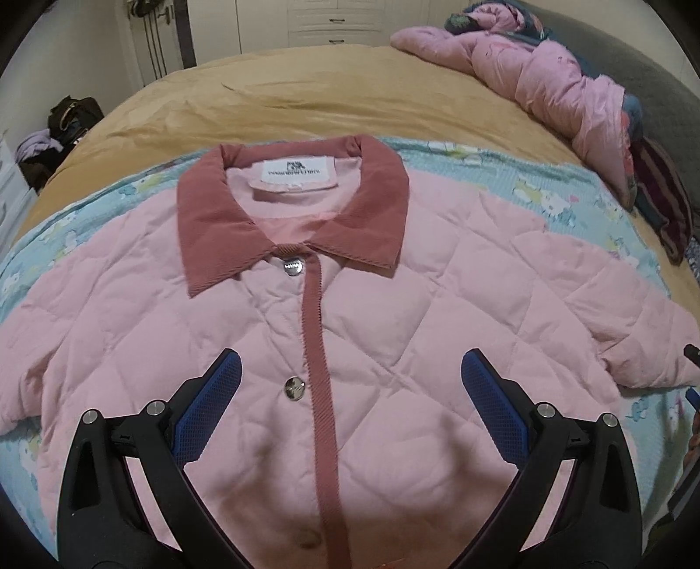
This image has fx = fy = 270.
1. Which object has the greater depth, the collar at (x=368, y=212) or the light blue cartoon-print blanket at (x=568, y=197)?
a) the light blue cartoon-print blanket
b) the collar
a)
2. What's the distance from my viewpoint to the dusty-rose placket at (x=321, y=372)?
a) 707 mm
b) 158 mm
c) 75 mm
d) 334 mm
b)
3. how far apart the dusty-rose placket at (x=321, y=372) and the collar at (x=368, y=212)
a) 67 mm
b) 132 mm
b)
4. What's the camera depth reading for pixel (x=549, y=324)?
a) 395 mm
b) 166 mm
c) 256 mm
b)
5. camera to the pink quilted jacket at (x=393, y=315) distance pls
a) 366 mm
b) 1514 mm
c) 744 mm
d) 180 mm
d)
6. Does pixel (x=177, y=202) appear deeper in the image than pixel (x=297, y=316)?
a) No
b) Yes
b)
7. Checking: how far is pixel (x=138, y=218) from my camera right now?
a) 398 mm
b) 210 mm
b)
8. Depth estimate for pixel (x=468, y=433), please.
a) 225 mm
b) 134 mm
b)
